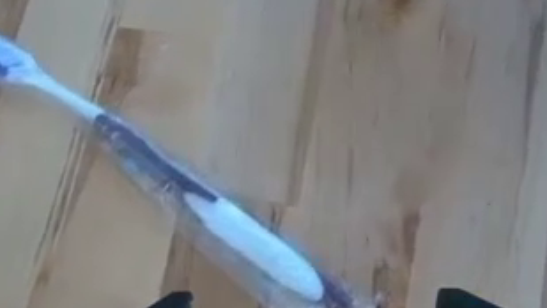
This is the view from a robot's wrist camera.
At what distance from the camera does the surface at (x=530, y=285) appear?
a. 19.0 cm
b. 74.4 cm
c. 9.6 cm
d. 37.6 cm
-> a
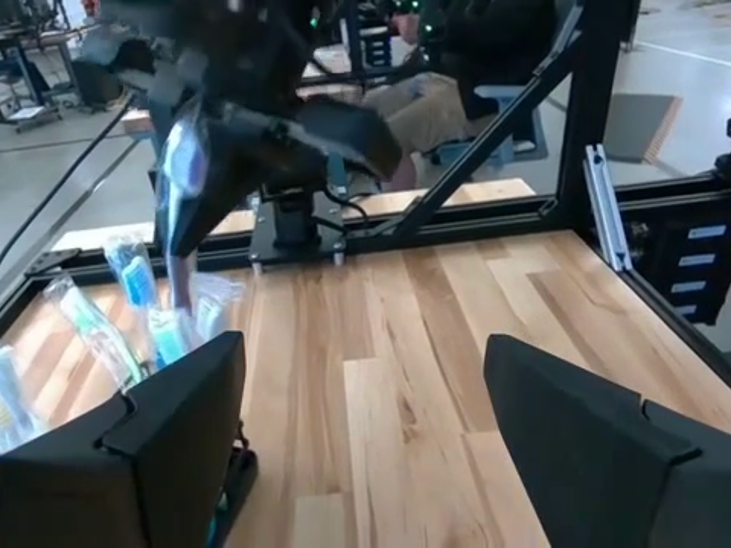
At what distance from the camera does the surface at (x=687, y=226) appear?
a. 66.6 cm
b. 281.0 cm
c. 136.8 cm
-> a
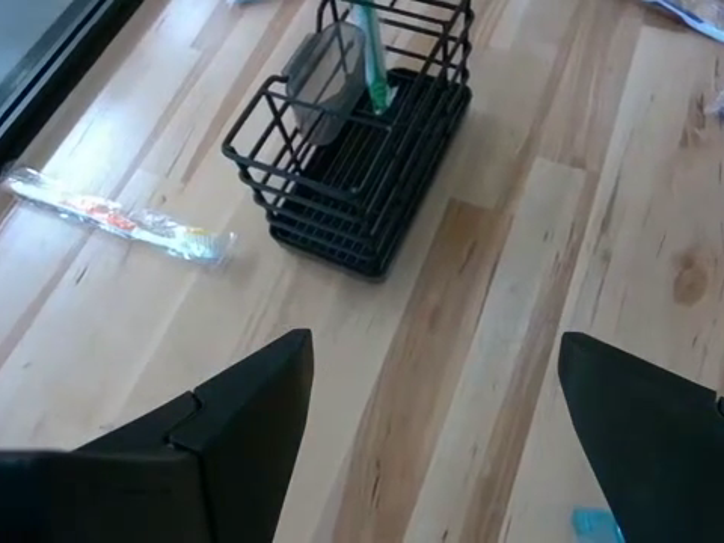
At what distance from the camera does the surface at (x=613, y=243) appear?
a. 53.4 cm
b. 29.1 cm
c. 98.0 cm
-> b
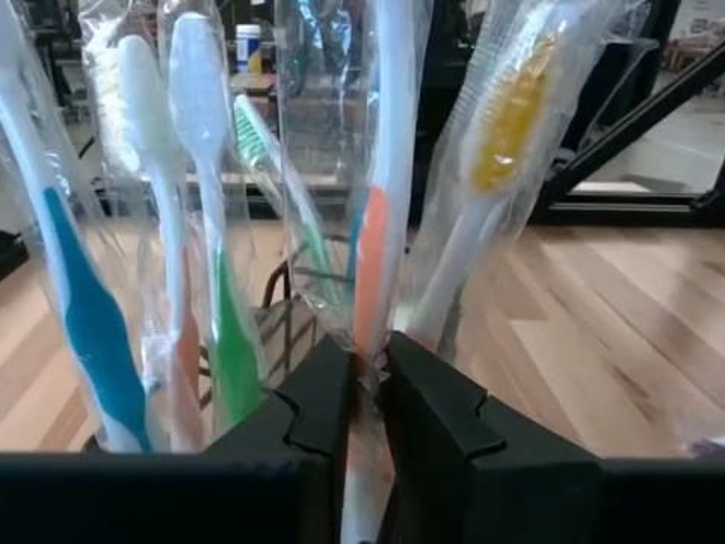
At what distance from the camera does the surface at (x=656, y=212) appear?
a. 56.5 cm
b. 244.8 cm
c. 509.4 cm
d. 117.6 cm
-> a
